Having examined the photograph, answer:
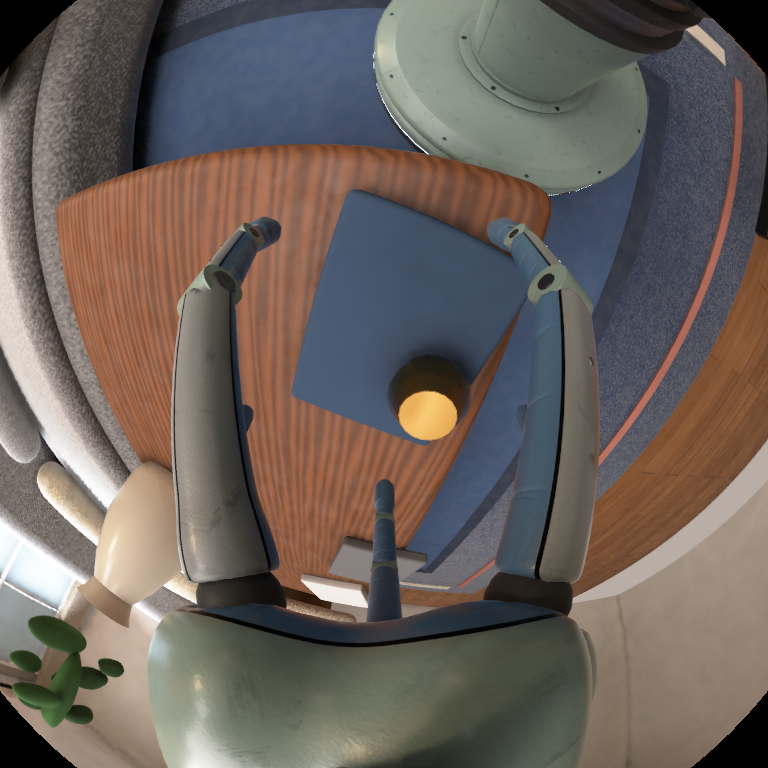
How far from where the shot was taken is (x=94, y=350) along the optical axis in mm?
393

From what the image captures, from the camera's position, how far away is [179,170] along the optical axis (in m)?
0.211

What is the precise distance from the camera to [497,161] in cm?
30.0

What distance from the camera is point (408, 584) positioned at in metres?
1.971

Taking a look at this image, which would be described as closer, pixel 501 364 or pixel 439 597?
pixel 501 364

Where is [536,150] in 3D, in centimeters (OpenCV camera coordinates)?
(20.7, -31.6, 27.5)

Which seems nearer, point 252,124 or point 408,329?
point 408,329

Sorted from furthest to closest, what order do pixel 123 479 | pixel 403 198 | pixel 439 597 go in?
pixel 439 597 → pixel 123 479 → pixel 403 198

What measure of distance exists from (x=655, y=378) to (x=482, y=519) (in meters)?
0.966

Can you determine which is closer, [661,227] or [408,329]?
[408,329]

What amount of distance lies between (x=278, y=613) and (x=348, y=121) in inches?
28.72

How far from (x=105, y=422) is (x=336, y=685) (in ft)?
3.417

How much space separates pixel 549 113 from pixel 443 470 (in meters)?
0.543

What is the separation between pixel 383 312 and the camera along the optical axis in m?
0.262

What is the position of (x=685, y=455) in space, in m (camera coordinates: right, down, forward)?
(1.474, 0.350, 0.879)

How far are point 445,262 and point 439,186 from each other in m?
0.070

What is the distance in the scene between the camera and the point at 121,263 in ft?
0.920

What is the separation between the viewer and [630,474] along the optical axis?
0.985 metres

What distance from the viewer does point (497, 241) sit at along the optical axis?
118mm

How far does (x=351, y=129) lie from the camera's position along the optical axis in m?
0.465

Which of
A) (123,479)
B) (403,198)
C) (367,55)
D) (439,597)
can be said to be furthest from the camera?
(439,597)

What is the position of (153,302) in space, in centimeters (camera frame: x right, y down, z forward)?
(-32.0, -11.3, 31.4)

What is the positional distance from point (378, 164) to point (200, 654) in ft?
0.947
